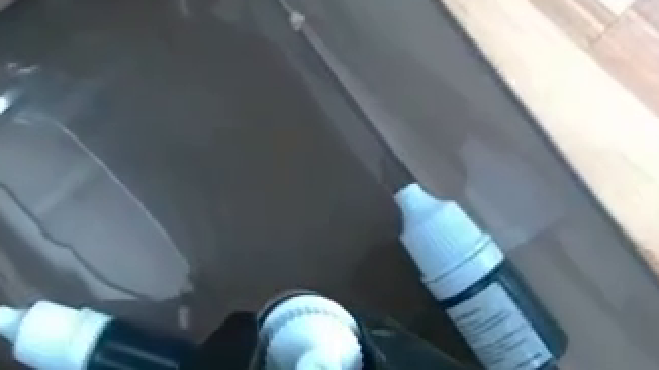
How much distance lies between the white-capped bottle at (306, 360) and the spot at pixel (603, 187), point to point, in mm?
107 millimetres
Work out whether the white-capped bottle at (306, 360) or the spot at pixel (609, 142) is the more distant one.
The spot at pixel (609, 142)
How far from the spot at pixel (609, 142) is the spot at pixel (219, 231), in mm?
99 millimetres
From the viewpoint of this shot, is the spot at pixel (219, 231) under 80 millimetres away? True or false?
False
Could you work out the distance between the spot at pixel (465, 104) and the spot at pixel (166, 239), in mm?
82 millimetres
